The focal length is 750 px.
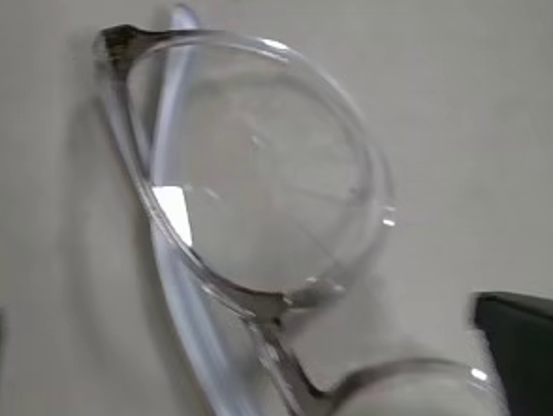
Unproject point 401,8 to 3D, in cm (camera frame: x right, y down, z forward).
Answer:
(2.3, -3.8, 14.8)

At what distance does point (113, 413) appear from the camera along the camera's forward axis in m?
0.130

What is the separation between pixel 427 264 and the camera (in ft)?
0.444

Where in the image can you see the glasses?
(269, 277)

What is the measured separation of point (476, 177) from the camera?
141 mm

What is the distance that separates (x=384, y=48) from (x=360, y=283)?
4.6cm

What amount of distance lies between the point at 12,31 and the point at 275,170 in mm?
62

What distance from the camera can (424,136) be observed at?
0.467ft

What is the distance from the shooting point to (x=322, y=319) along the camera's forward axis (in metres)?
0.132

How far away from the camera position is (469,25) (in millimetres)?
147

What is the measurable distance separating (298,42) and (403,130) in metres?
0.026

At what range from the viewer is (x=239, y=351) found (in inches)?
5.04

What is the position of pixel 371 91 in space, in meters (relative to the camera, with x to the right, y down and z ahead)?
(0.017, -0.022, 0.144)

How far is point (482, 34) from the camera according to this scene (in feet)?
0.482

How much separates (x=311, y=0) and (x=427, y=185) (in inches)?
1.66
